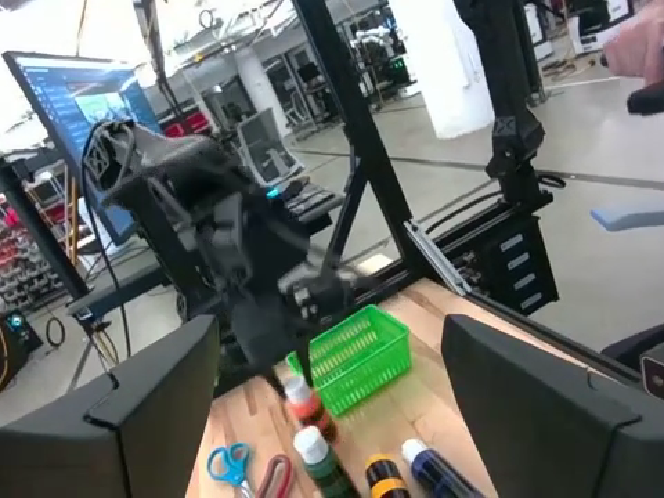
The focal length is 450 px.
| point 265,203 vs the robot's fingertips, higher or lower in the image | Higher. |
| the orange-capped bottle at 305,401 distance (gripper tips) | 0.394 m. |
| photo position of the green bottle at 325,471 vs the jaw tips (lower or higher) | Lower. |
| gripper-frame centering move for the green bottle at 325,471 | Right 0.021 m, then down 0.276 m. |
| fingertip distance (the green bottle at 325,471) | 0.356 m. |
